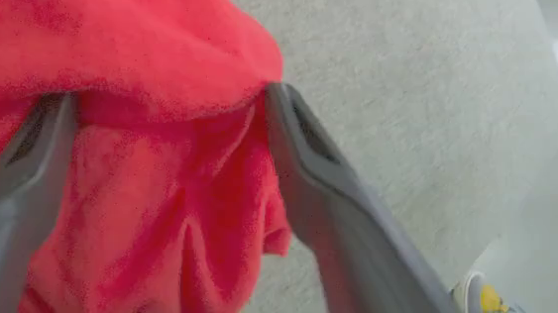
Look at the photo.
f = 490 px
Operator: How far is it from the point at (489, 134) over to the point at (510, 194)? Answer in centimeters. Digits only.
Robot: 4.4
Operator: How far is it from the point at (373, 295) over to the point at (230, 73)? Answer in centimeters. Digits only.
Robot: 6.1
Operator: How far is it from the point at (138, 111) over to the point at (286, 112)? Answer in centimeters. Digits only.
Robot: 3.4
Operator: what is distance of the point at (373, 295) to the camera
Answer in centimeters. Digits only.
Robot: 7.4
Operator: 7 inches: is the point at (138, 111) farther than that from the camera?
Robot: no
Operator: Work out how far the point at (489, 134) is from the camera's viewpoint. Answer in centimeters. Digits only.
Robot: 36.9
